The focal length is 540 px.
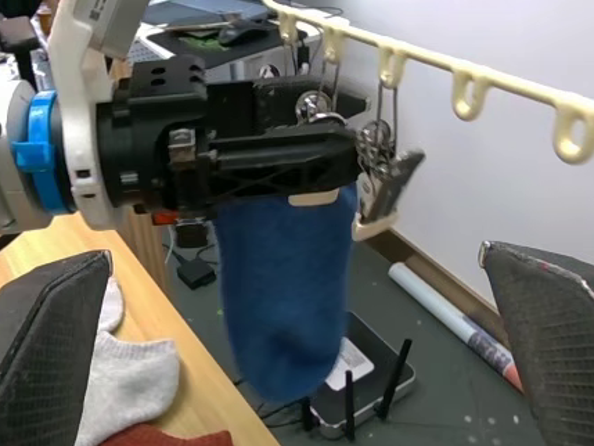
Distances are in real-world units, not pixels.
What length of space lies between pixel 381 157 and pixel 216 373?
25.1 centimetres

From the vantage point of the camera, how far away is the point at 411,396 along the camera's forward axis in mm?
1086

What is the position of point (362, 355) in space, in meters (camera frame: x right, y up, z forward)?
(0.127, -0.264, 1.101)

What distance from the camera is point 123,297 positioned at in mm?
447

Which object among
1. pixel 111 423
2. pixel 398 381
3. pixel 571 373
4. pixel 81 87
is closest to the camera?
pixel 571 373

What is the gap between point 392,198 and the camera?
0.631ft

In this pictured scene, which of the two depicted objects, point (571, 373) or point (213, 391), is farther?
point (213, 391)

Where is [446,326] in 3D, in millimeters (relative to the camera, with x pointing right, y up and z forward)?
(325, -226, 1225)

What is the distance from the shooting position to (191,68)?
0.702ft

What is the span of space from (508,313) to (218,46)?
1092mm

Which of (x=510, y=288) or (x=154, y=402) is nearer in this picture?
(x=510, y=288)

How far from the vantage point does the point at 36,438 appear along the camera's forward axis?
68mm

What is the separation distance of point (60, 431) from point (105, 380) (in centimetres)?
31.6

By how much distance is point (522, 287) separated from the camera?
0.313 ft

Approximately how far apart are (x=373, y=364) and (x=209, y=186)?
3.108ft

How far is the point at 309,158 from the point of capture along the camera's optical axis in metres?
0.20

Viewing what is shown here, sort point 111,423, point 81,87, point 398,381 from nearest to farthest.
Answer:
point 81,87 < point 111,423 < point 398,381

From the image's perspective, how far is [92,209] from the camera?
0.648 ft

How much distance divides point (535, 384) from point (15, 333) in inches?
3.16

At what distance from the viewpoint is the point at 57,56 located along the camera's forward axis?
0.18 meters

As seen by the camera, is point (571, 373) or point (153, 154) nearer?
point (571, 373)

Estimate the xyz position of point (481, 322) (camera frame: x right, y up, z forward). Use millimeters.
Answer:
(389, -210, 1191)

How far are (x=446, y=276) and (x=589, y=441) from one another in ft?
4.10
